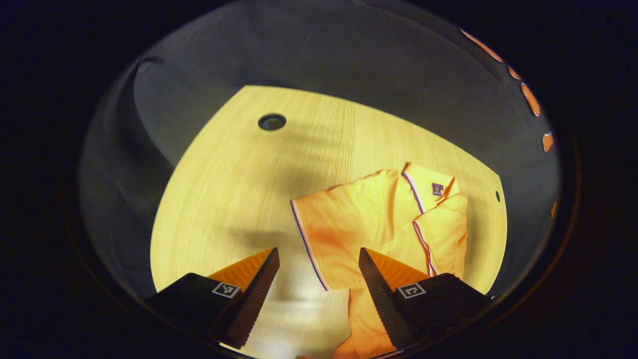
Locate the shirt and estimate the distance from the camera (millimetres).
x=379, y=225, 233 mm
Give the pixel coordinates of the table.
x=225, y=189
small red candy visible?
No
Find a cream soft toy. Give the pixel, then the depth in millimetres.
I'd need a view that shows the cream soft toy, and this one doesn't.
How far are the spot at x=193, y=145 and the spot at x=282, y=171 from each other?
~223 mm
